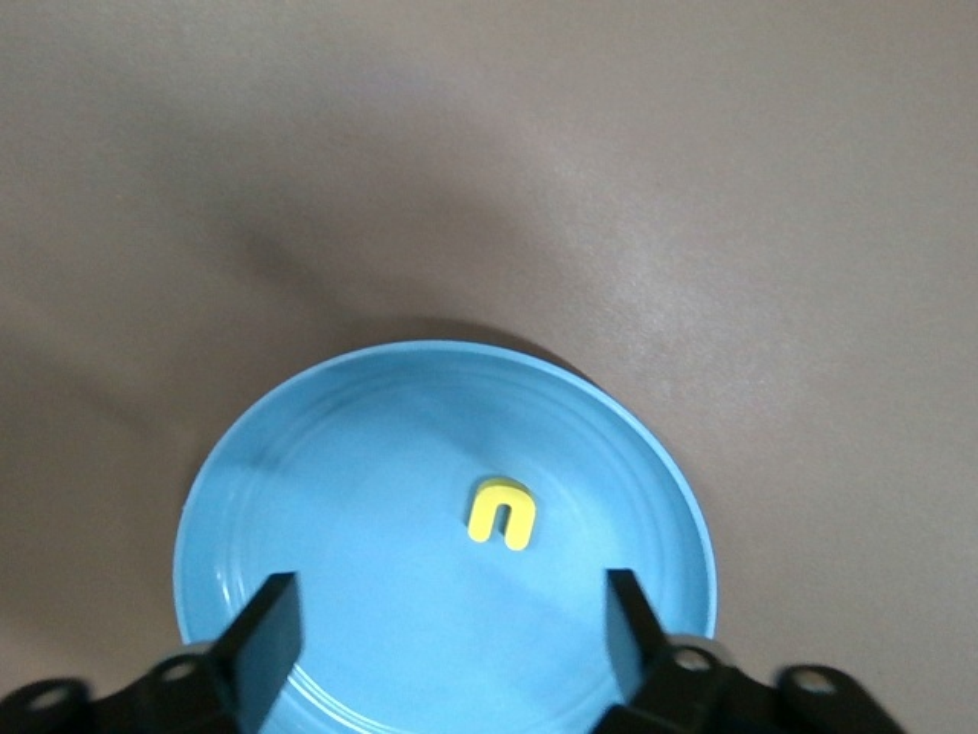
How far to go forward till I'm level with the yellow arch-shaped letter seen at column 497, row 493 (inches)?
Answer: 2.2 in.
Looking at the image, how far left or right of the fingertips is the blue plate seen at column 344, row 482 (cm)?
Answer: Left: 4.5 cm.
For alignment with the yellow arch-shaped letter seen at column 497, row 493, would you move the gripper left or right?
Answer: Right.
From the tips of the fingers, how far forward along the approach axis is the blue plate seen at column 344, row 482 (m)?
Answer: 0.062 m.
